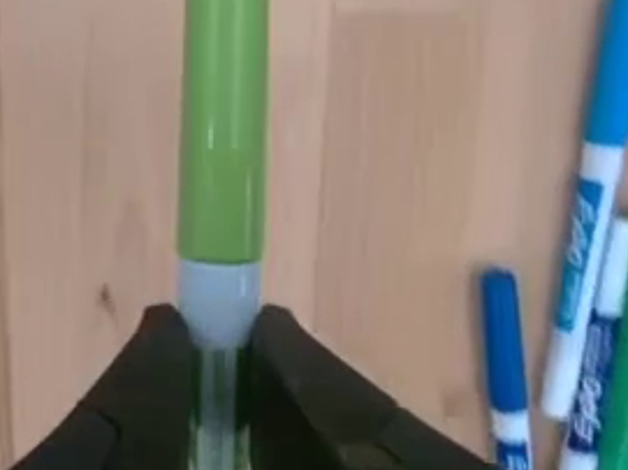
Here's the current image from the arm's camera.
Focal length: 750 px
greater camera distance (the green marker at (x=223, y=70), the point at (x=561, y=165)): The point at (x=561, y=165)
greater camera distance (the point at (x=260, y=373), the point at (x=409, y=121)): The point at (x=409, y=121)
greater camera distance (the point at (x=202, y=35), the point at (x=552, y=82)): The point at (x=552, y=82)
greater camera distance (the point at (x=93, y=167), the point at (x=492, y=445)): The point at (x=492, y=445)
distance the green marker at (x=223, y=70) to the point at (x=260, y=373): 37 mm
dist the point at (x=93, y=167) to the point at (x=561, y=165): 145 mm
